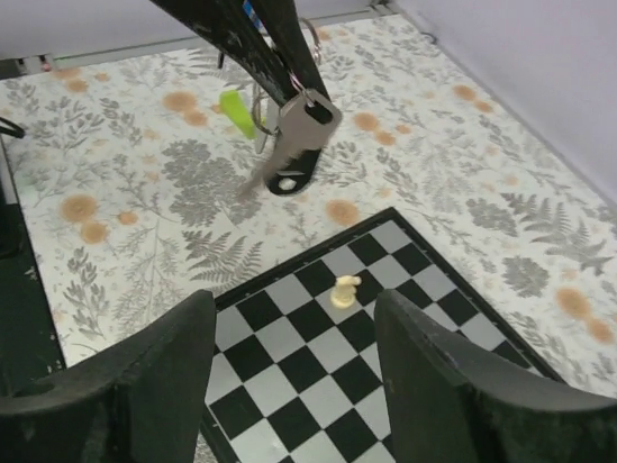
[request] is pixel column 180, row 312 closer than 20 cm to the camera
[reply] yes
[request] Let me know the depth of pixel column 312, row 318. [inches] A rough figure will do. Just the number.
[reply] 19
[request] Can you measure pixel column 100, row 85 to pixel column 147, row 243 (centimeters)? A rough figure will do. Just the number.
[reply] 28
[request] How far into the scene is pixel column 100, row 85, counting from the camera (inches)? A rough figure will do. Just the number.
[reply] 26
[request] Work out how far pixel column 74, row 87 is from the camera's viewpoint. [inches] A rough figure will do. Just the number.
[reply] 26
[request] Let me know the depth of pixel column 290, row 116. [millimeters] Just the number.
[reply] 179
